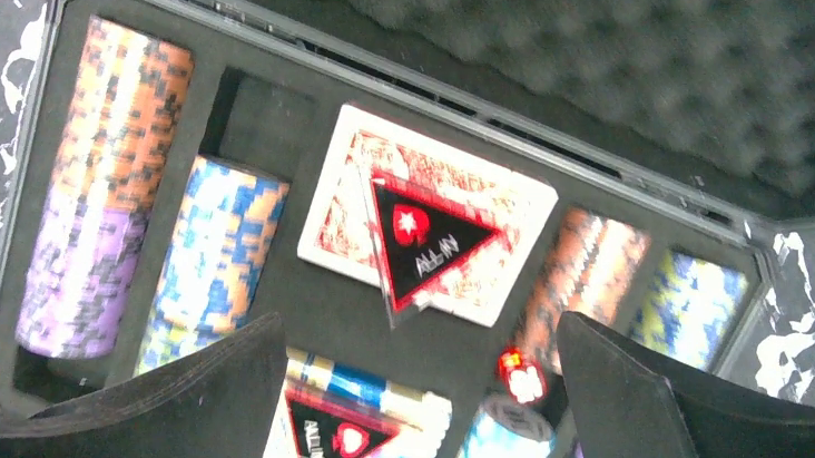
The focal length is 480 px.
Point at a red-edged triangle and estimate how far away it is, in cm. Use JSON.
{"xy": [437, 231], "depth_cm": 19.6}
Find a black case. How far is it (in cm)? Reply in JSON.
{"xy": [269, 58], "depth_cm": 19.3}
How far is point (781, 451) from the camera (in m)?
0.056
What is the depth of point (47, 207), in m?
0.189
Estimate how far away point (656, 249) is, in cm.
21.6
